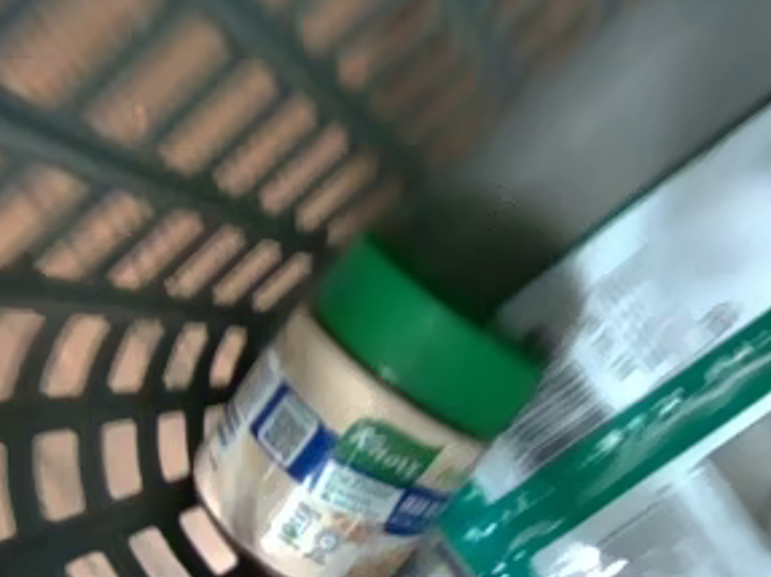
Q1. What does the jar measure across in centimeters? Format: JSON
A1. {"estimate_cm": 8.2}

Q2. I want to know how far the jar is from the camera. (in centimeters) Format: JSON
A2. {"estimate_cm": 21.4}

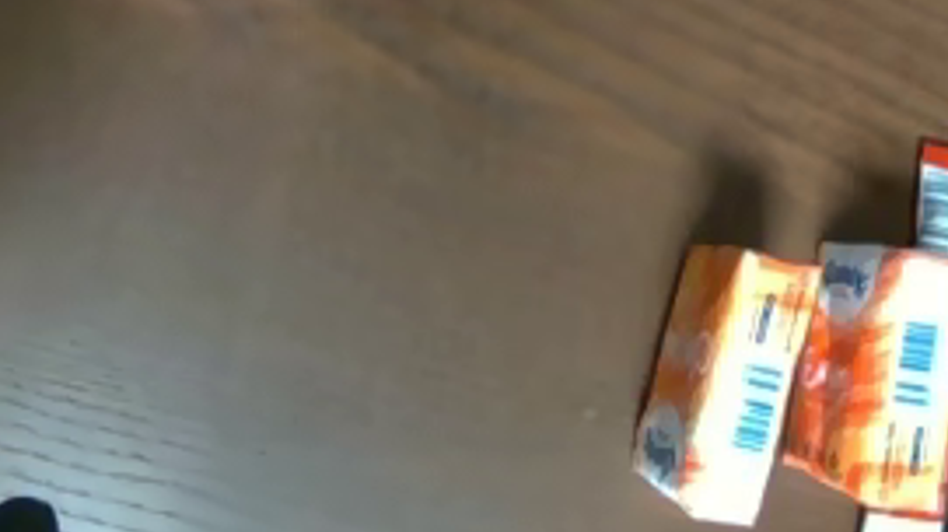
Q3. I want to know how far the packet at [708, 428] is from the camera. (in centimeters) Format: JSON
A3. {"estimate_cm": 31.2}

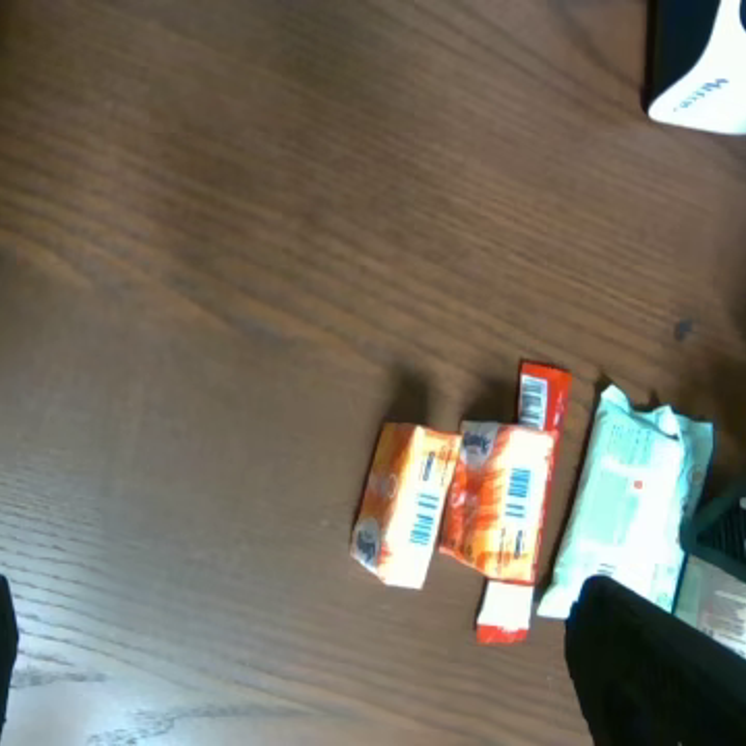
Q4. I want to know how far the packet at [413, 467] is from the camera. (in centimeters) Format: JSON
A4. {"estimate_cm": 31.3}

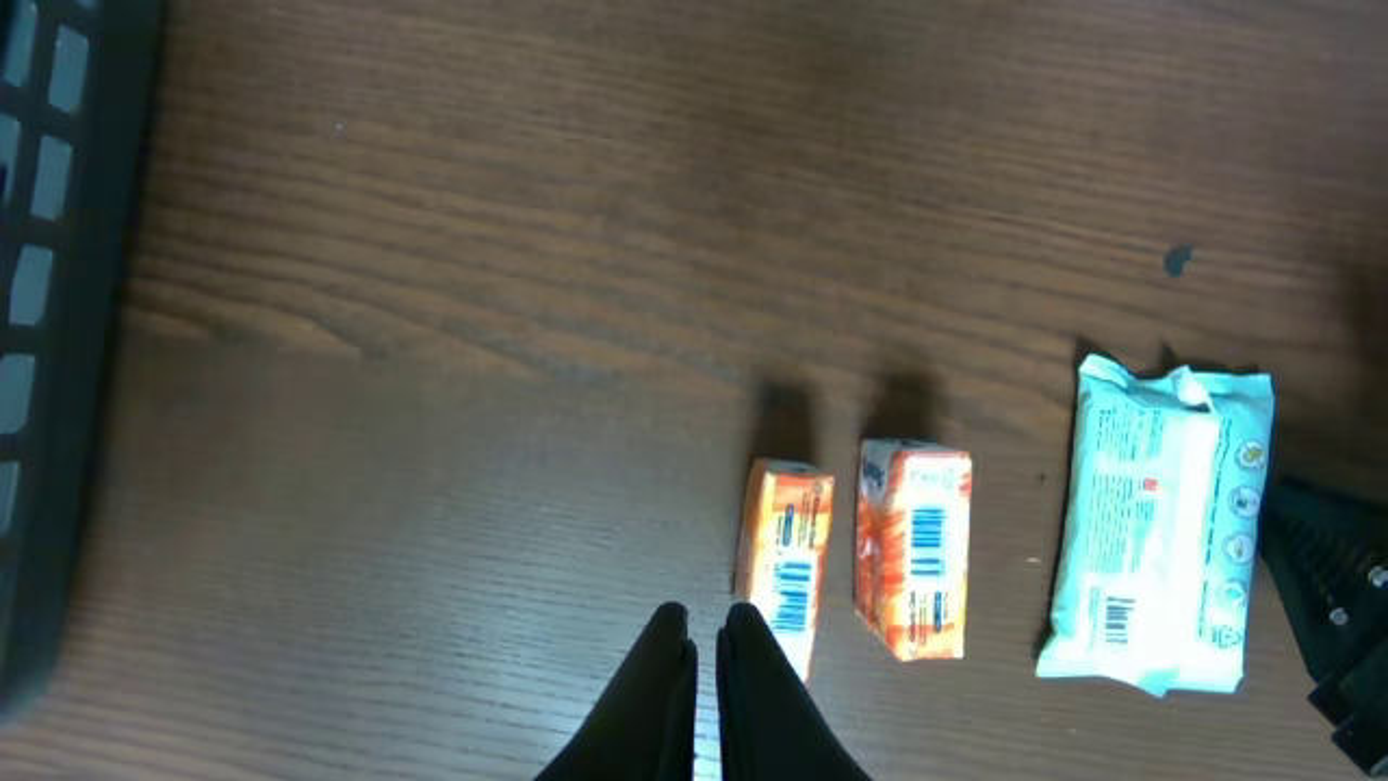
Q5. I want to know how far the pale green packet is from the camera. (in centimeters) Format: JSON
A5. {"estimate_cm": 28.9}

